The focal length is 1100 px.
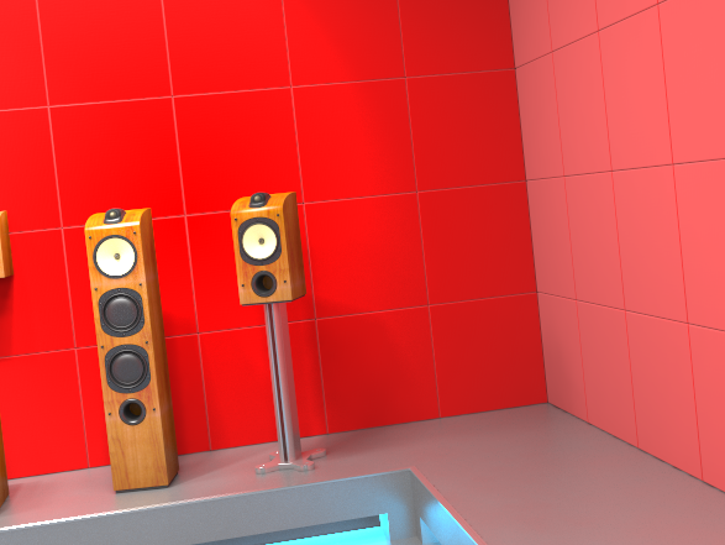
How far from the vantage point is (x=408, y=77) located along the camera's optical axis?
4740mm

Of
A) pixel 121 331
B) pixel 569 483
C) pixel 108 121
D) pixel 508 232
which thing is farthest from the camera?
pixel 508 232

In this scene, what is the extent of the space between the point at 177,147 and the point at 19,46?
0.75 metres

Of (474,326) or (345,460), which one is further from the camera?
(474,326)

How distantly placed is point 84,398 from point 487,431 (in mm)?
1664

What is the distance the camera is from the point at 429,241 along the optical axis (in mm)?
4790

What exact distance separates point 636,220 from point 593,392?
2.95 feet

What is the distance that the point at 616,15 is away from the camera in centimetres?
365

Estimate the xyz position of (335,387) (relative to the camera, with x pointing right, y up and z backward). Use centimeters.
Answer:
(-12, -49, -475)

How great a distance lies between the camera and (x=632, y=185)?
12.1 ft

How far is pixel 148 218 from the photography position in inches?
166

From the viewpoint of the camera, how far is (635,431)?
394 centimetres

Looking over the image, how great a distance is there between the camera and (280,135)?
467 cm

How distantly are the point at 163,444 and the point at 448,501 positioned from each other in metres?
1.17

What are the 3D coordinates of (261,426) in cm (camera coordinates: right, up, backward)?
(-43, -66, -471)

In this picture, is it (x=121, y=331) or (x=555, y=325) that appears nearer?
(x=121, y=331)

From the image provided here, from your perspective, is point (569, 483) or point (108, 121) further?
point (108, 121)

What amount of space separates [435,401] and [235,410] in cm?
87

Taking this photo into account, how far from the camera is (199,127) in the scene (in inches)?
181

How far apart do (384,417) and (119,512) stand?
52.9 inches

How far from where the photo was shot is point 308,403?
4.74 metres

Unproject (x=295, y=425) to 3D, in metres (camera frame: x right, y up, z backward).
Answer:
(-0.26, -0.59, -4.28)

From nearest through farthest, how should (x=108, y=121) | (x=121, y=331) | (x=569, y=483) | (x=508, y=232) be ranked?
(x=569, y=483), (x=121, y=331), (x=108, y=121), (x=508, y=232)
